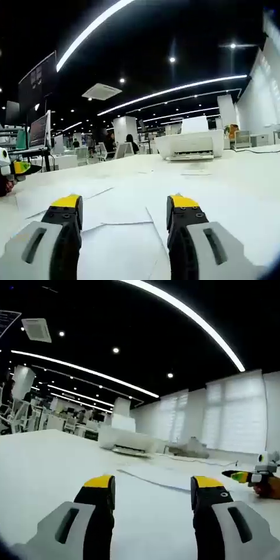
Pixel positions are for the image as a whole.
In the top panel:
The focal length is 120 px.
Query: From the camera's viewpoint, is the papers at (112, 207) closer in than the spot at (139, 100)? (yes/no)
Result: yes
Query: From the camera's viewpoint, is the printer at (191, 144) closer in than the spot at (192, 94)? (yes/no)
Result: yes
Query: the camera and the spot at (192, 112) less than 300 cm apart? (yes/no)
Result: no
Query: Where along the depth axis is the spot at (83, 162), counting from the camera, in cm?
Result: 275.6 cm
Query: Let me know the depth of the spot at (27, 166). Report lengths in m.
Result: 0.186 m
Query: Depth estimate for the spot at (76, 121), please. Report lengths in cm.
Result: 481.4 cm
